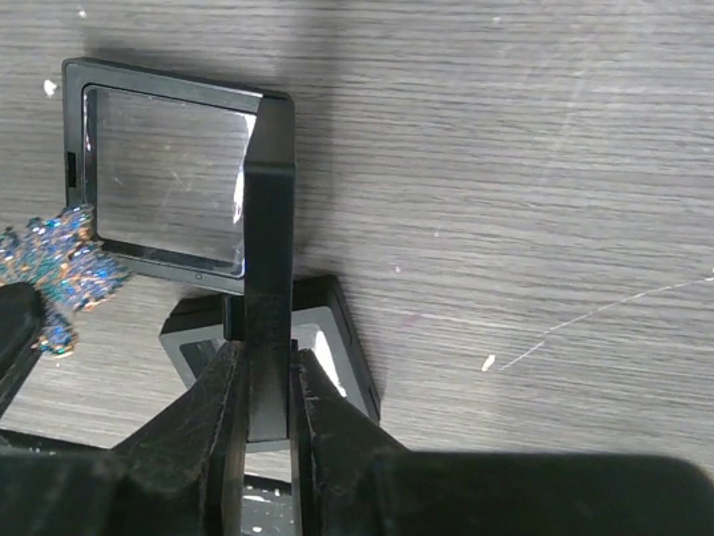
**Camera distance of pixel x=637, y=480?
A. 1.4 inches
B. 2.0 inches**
A

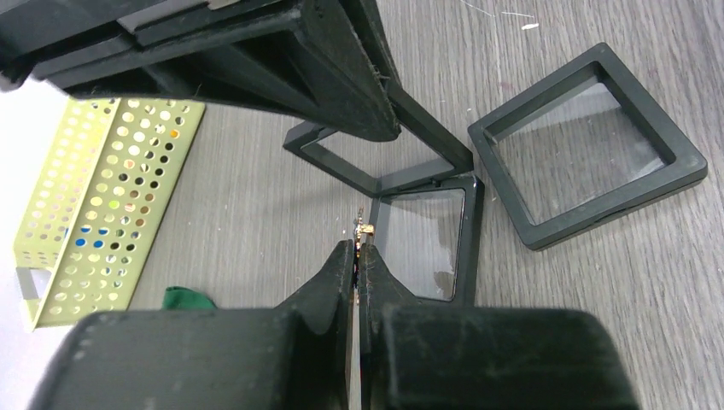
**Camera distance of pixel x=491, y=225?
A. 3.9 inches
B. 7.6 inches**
B

